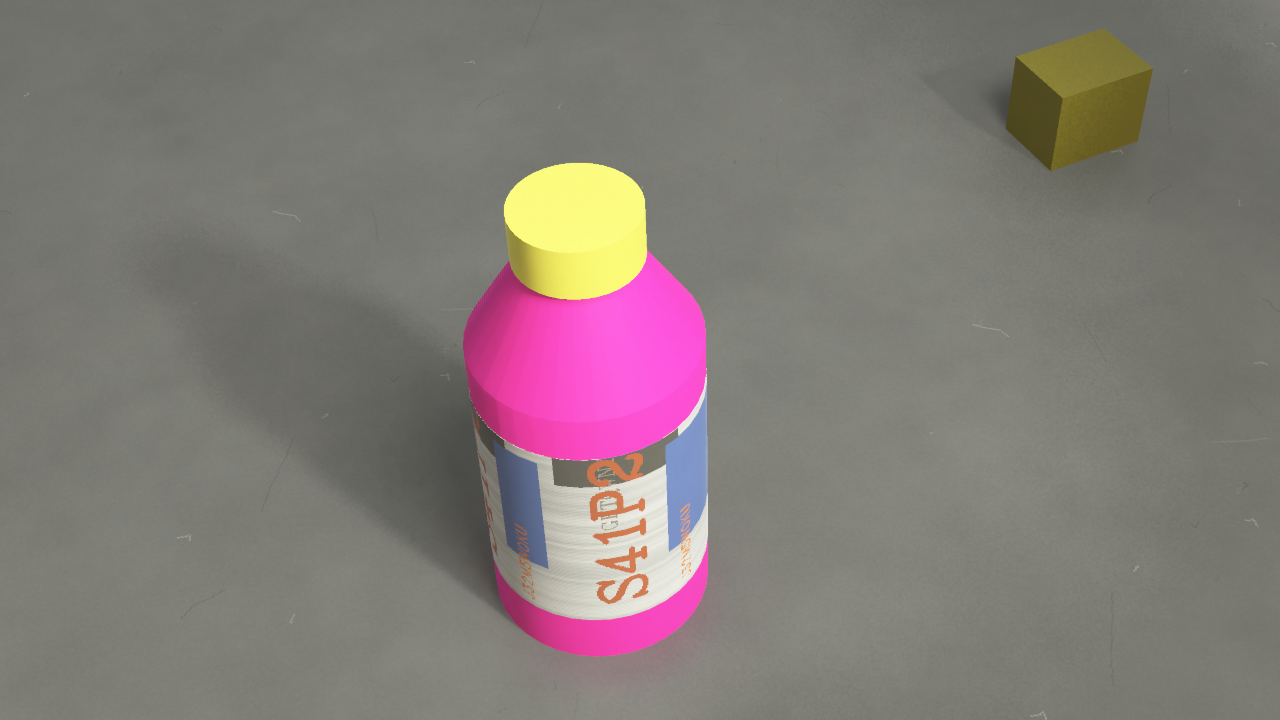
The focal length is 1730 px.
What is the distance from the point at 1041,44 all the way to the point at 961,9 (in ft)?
0.11

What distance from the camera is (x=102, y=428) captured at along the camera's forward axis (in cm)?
49.5

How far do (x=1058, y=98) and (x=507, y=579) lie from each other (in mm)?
244

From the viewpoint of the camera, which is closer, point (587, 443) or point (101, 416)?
point (587, 443)

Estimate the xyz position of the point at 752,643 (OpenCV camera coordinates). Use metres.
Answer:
(0.028, 0.071, 0.434)

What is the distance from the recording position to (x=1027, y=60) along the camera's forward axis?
0.56m

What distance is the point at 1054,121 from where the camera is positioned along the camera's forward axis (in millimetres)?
553

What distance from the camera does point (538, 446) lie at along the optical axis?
0.38 metres

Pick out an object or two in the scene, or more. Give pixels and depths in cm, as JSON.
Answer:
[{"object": "block", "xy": [1078, 98], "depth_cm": 54.7}]

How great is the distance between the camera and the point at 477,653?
17.11 inches

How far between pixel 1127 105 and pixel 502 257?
208 millimetres

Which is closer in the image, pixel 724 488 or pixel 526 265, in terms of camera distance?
pixel 526 265

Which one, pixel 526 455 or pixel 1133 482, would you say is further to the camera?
pixel 1133 482

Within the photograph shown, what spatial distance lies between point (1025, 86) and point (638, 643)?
0.24m

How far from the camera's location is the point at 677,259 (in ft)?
1.77

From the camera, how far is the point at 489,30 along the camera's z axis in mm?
634

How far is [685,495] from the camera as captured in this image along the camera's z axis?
1.334ft

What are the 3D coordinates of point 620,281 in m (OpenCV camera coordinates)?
(-0.004, -0.017, 0.366)
